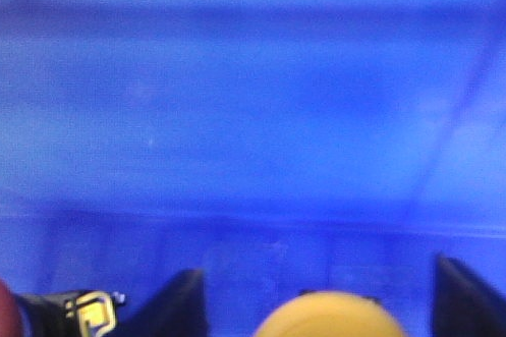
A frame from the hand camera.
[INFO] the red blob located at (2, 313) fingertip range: 72 millimetres.
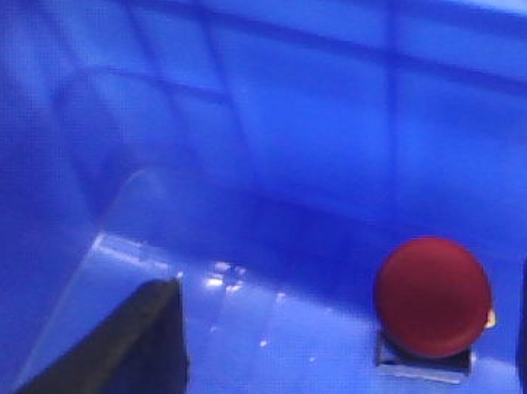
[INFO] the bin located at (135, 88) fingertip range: 188 millimetres.
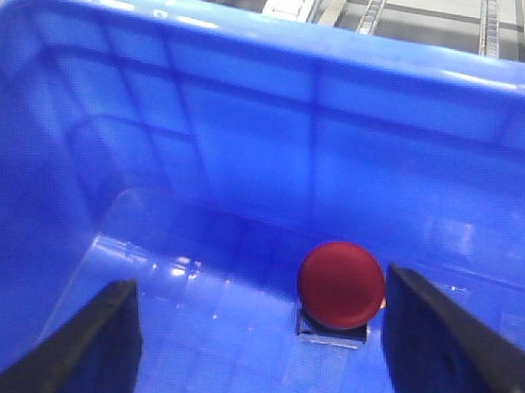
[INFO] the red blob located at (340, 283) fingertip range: 115 millimetres.
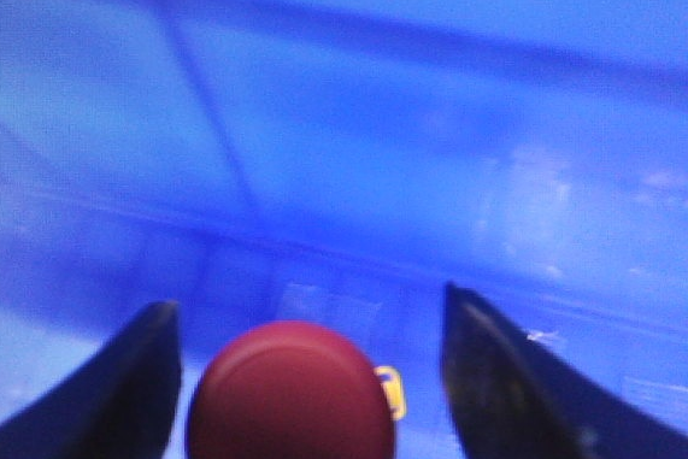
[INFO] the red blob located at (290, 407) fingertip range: 17 millimetres.
